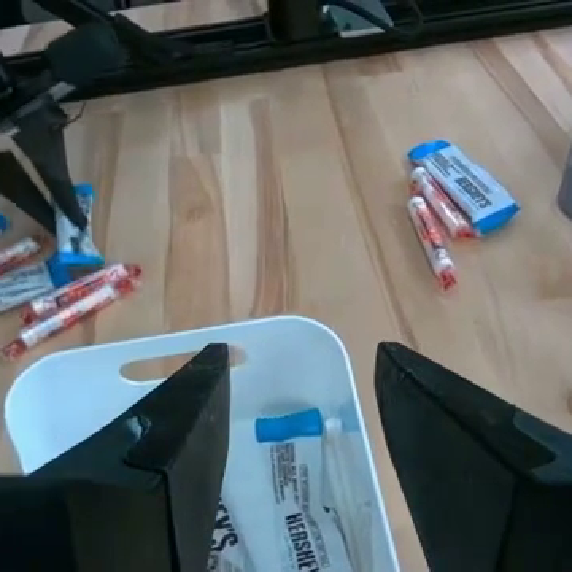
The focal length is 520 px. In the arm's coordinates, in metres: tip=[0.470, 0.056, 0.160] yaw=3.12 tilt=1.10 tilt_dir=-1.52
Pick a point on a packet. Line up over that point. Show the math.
Packet: at (75, 239)
Going straight down, the gripper lands at: (340, 554)
Offset right in the image ≈ -0.159 m
Offset up in the image ≈ 0.195 m
Image right, in the arm's axes = (cos(yaw), sin(yaw)) = (cos(3.12), sin(3.12)) = (-1.000, 0.022)
Image up, in the arm's axes = (-sin(yaw), cos(yaw)) = (-0.022, -1.000)
Move = offset right × image right + offset up × image up = -0.159 × (-1.000, 0.022) + 0.195 × (-0.022, -1.000) = (0.155, -0.198) m
Goal = tip + move = (0.470, 0.056) + (0.155, -0.198) = (0.625, -0.142) m
Distance to move = √(0.155² + (-0.198)²) = 0.251 m
Lined up already (within 0.02 m)? 0.251 ≥ 0.02, so no
